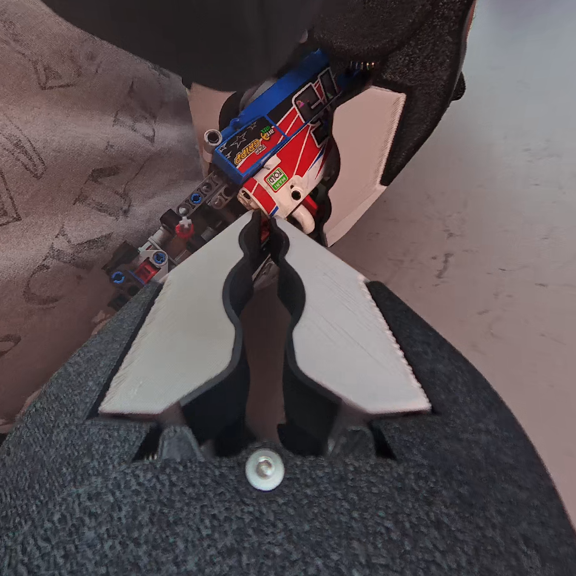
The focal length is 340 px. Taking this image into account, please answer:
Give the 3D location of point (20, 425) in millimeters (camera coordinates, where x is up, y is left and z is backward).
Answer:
(-24, 48, -62)

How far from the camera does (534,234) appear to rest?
0.179 meters

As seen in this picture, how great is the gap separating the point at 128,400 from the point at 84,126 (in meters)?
0.198

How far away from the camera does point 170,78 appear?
0.753 feet

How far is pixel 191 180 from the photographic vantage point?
250mm

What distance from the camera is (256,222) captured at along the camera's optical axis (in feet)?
0.407

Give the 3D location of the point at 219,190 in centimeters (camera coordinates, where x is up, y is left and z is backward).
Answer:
(4.8, 3.4, -15.8)

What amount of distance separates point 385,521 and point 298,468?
1.3cm

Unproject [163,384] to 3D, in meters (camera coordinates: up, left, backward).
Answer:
(-0.018, 0.025, -0.069)

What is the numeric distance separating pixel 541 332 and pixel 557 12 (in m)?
0.210

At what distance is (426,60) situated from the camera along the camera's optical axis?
0.101 m

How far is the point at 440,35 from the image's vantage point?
9.6 centimetres

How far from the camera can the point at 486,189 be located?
196mm

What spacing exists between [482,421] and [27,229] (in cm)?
21.6

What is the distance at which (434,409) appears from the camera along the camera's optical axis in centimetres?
6.9

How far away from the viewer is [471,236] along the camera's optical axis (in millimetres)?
192
